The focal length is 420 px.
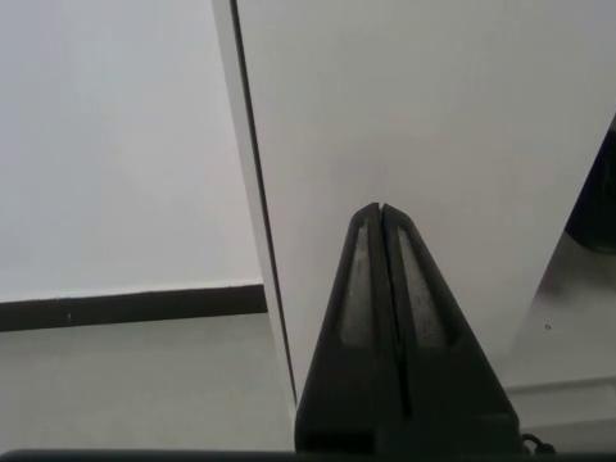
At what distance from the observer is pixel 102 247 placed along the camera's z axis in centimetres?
75.0

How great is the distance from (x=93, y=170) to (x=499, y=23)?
59.9 centimetres

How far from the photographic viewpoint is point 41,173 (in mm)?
659

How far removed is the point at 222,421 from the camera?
0.71 m

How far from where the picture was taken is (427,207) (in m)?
0.33

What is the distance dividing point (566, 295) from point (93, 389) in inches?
32.33

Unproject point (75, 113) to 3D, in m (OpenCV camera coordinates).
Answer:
(-0.313, -0.159, 0.600)

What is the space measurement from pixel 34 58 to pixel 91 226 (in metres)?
0.27

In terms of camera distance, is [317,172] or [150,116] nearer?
[317,172]

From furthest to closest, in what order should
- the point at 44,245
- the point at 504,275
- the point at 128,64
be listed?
1. the point at 44,245
2. the point at 128,64
3. the point at 504,275

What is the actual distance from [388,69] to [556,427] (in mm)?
682

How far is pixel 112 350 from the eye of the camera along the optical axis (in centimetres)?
81.1

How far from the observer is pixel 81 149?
2.079 ft

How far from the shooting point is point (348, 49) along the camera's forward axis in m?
0.24

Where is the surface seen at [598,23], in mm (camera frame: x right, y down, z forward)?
(178, -127, 242)

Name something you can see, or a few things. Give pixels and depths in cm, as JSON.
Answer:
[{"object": "closed door", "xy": [452, 116], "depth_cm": 27.6}]

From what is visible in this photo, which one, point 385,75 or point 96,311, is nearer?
point 385,75

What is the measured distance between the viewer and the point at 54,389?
76.9cm
